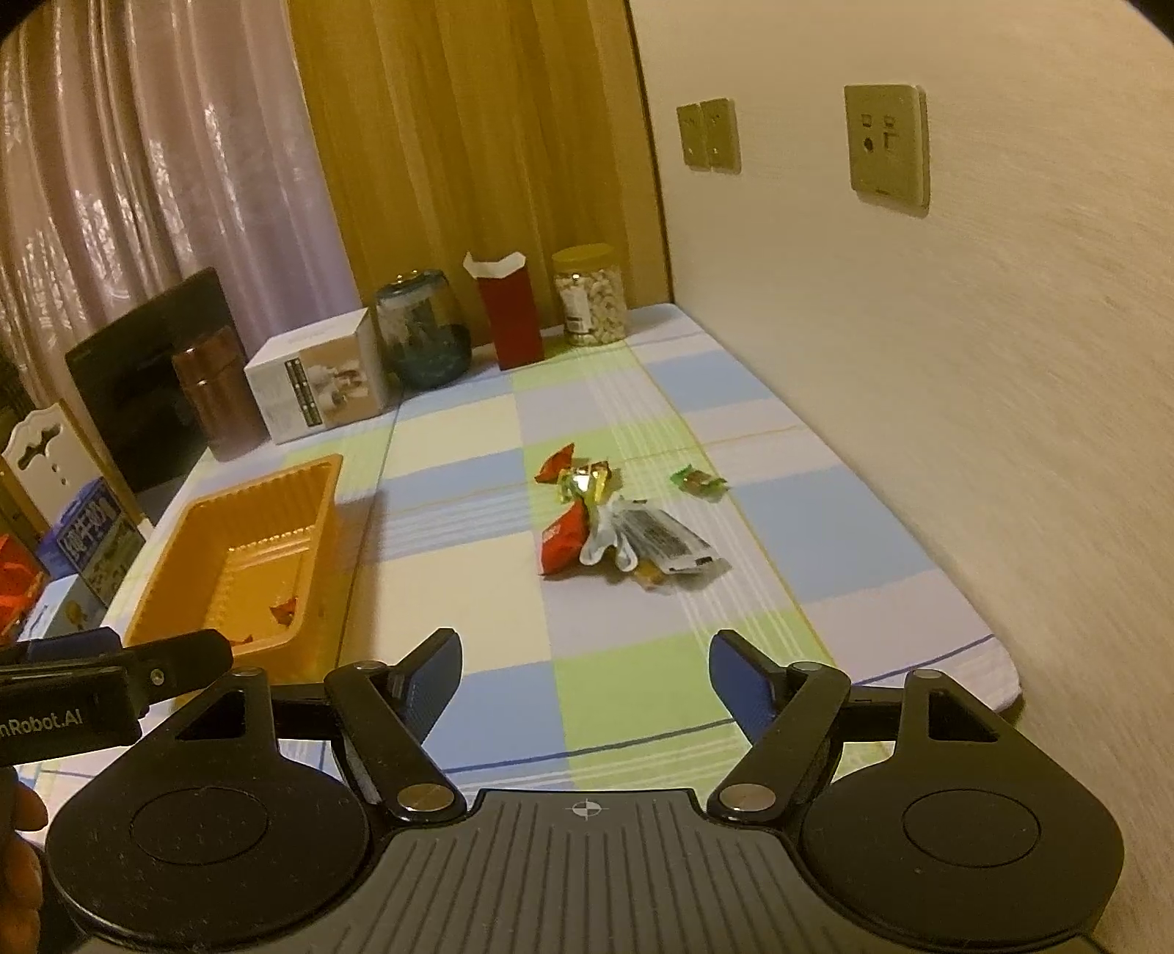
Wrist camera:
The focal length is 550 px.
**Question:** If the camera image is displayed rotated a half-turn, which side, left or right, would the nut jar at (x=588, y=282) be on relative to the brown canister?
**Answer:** Left.

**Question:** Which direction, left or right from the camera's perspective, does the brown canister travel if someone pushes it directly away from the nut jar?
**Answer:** Left.

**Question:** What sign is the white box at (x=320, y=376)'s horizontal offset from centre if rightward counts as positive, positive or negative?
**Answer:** Negative.

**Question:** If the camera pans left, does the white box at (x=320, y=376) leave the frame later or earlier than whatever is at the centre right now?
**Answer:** Later.

